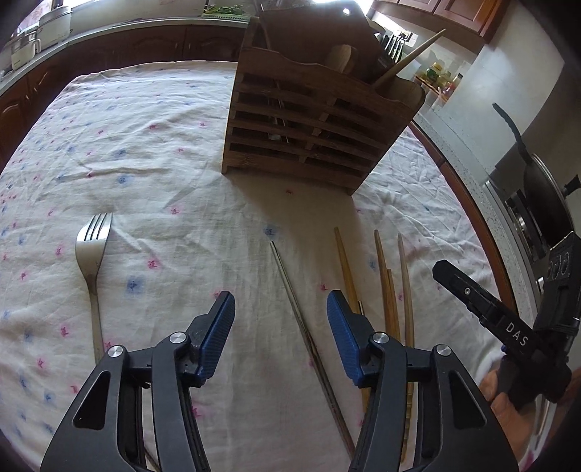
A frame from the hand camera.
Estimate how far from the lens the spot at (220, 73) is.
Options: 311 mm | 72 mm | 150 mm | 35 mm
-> 311 mm
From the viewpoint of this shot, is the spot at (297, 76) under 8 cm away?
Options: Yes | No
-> No
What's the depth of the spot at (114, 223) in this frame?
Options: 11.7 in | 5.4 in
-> 5.4 in
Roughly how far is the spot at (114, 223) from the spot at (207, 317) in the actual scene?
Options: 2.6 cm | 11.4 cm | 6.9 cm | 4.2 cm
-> 11.4 cm
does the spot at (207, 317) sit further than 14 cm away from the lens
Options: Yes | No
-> No
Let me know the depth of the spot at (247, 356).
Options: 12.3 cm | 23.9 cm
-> 12.3 cm
